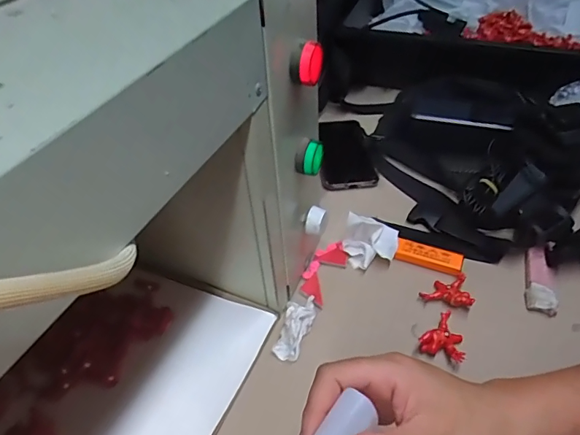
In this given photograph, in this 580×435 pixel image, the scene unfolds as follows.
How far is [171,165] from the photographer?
0.682ft

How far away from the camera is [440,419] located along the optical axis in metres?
0.24

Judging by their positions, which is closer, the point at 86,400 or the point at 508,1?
the point at 86,400

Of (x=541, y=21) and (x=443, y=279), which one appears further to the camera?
(x=541, y=21)

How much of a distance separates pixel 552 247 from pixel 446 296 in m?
0.13

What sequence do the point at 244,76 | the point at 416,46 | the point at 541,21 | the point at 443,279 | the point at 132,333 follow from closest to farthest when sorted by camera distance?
the point at 244,76
the point at 132,333
the point at 443,279
the point at 416,46
the point at 541,21

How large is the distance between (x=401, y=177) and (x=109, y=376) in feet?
1.23

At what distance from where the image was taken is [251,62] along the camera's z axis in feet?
0.83

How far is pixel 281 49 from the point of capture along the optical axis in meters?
0.29

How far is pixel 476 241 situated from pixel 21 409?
429mm

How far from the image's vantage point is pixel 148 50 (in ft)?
0.64

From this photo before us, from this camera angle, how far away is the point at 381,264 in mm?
445

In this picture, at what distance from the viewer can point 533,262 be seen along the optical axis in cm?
43.1

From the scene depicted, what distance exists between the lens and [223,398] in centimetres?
36.3

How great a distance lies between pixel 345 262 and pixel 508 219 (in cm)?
18.1

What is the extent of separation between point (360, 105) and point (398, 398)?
1.662 feet

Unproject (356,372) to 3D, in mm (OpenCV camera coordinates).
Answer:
(38, 89, 255)

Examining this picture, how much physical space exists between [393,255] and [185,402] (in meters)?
0.23

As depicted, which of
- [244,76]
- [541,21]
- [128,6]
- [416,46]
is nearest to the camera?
[128,6]

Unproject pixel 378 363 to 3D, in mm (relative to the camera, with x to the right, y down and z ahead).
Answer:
(51, 85, 257)

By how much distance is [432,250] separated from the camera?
0.45m

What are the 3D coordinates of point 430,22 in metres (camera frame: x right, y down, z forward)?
(0.254, -0.352, 0.796)

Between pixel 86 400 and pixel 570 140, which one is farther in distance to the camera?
pixel 570 140
